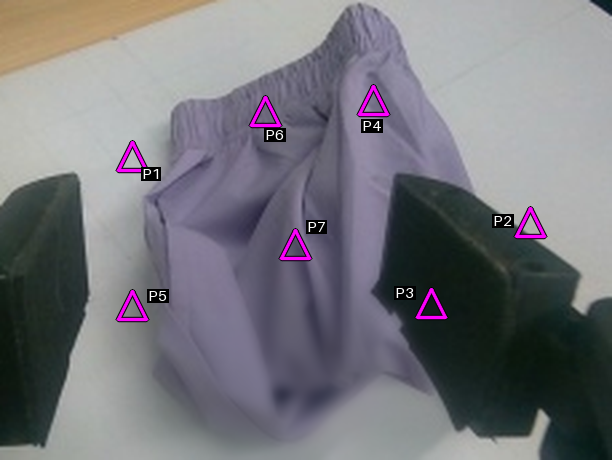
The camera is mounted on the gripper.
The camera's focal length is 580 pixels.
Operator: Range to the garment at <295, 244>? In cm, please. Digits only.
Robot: 22.8
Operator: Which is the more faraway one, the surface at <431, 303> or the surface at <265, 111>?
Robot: surface at <265, 111>
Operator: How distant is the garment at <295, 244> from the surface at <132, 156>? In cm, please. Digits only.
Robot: 14.6
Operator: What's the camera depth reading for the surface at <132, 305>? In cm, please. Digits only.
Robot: 27.4
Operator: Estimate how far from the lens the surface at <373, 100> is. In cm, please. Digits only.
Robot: 25.3
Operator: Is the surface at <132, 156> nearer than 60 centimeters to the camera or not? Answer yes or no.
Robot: yes
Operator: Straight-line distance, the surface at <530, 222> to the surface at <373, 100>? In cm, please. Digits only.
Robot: 18.1
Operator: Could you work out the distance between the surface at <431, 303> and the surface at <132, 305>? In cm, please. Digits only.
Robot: 20.5
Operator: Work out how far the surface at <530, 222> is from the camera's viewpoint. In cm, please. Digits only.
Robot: 38.8
